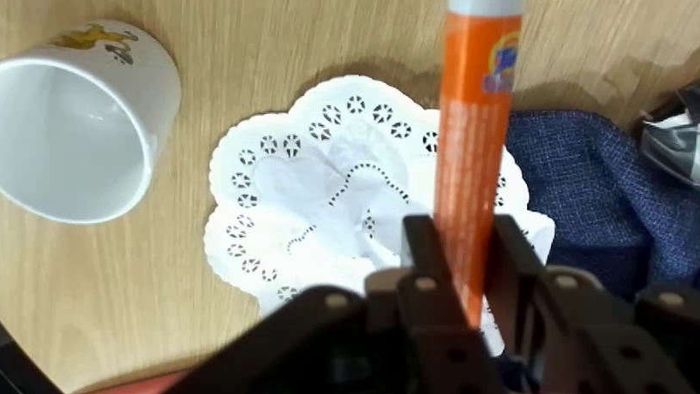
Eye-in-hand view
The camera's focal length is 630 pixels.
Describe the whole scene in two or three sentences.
A dark gripper holds an orange, tube-shaped object above a light wooden surface. Beneath it is a white lacy doily with a scalloped edge, with a white mug lying on its side to the left. Dark blue fabric lies on the right, next to a shiny dark item at the edge of the view.
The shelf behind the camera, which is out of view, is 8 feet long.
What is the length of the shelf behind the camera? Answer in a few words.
8 feet
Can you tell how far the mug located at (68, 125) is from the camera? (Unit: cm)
38 cm.
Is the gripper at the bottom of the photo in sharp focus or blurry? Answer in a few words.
It is blurry.
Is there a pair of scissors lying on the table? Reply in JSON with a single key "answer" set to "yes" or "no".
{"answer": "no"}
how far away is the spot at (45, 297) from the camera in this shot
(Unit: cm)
49 cm.
